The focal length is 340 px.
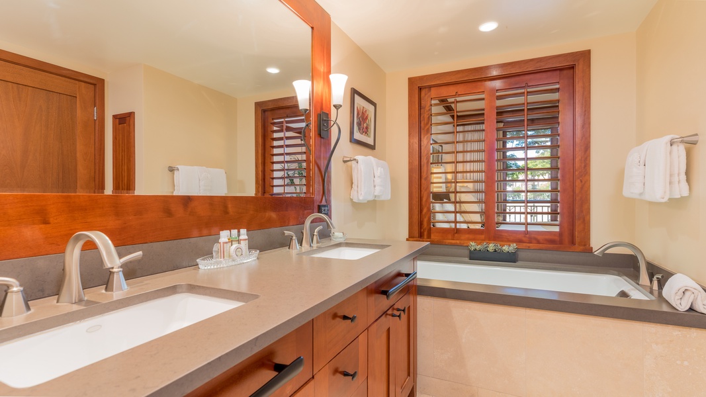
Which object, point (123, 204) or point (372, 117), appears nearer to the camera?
point (123, 204)

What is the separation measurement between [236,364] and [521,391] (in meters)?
1.77

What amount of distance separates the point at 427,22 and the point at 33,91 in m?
2.22

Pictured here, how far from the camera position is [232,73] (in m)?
1.50

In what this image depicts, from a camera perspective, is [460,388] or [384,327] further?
[460,388]

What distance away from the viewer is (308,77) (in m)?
1.99

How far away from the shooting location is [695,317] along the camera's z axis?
151cm

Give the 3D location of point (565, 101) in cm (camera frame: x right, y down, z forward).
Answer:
(173, -79, 274)

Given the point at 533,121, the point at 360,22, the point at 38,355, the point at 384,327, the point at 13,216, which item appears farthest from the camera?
the point at 533,121

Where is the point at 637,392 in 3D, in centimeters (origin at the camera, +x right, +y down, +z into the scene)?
(134, 91, 159)

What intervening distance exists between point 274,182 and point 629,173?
7.07 ft

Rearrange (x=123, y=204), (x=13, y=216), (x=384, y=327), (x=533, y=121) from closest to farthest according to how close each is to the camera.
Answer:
(x=13, y=216) < (x=123, y=204) < (x=384, y=327) < (x=533, y=121)

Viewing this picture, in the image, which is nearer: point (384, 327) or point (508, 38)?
point (384, 327)

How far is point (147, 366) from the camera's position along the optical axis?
1.70 ft

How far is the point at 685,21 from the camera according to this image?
5.81 ft

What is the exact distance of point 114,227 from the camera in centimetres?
101

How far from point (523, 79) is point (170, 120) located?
9.14ft

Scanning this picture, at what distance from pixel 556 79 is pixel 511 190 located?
3.20 feet

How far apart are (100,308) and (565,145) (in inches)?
122

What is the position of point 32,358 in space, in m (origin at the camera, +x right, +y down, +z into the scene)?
(-0.62, 0.31, 0.65)

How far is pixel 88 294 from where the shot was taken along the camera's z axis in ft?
2.89

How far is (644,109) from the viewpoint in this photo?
2355 mm

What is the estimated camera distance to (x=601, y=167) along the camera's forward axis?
2.61 m
